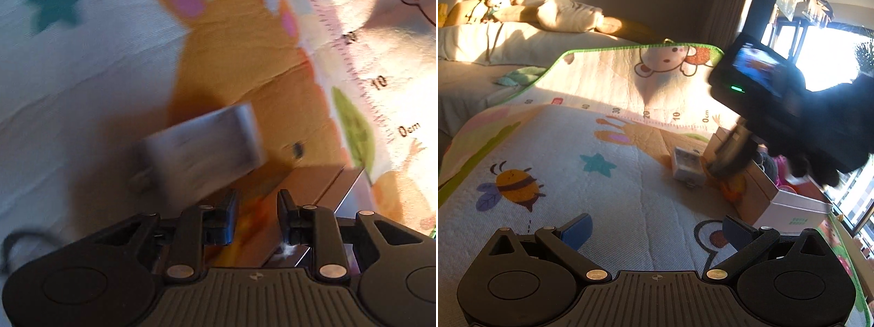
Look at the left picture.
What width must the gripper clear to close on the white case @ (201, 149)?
~5 cm
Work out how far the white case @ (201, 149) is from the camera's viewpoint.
~15 cm
